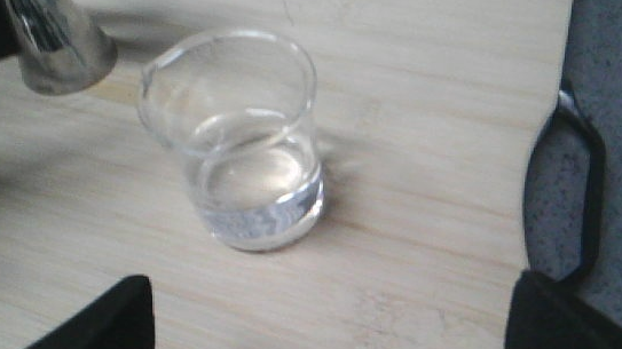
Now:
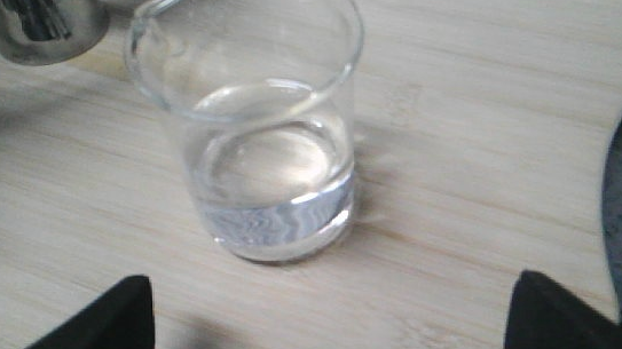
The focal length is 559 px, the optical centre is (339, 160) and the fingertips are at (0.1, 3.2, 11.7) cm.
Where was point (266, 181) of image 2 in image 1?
[251, 187]
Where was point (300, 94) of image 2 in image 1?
[275, 120]
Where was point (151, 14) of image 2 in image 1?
[155, 72]
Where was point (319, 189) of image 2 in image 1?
[294, 191]
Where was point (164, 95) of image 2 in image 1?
[171, 133]
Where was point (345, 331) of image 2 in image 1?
[316, 300]
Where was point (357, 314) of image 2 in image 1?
[326, 287]
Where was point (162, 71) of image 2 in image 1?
[164, 111]
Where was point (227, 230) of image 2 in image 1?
[221, 228]
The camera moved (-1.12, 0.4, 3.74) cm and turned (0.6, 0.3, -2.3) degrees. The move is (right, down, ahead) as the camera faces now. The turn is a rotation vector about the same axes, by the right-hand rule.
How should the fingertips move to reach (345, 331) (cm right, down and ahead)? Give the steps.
In image 1: (316, 300)
Lens distortion: small
With the camera's turn undone = (316, 300) rotated by (-0.6, -0.3, 2.3) degrees = (307, 305)
Shift in x = 307 - 345 = -38 px
Pixels from centre = 307 - 339 = -32 px
Depth = (focal length * move right - pixels from centre * move ahead) / shift = (559 * (-1.12) - (-32) * 3.74) / (-38) = (-626.08 - (-119.68)) / (-38) = -506.4 / (-38) = 13.3 cm
Right of the camera = (x - centre x) * depth / focal length = (345 - 339) * 13.3 / 559 = 0.1 cm
Down from the camera = (y - centre y) * depth / focal length = (331 - 160) * 13.3 / 559 = 4.1 cm
Offset = (right, down, depth) - fingertips = (0.1, 4.1, 13.3) - (0.1, 3.2, 11.7) = (0.0, 0.9, 1.6) cm
If I closed now, would that point be between the fingertips? maybe
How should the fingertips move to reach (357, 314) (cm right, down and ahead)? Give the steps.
In image 1: (326, 287)
Lens distortion: small
With the camera's turn undone = (326, 287) rotated by (-0.6, -0.3, 2.3) degrees = (318, 293)
Shift in x = 318 - 357 = -39 px
Pixels from centre = 318 - 339 = -21 px
Depth = (focal length * move right - pixels from centre * move ahead) / shift = (559 * (-1.12) - (-21) * 3.74) / (-39) = (-626.08 - (-78.54)) / (-39) = -547.54 / (-39) = 14.0 cm
Right of the camera = (x - centre x) * depth / focal length = (357 - 339) * 14.0 / 559 = 0.5 cm
Down from the camera = (y - centre y) * depth / focal length = (314 - 160) * 14.0 / 559 = 3.9 cm
Offset = (right, down, depth) - fingertips = (0.5, 3.9, 14.0) - (0.1, 3.2, 11.7) = (0.4, 0.7, 2.3) cm
If I closed now, would that point be between the fingertips? no
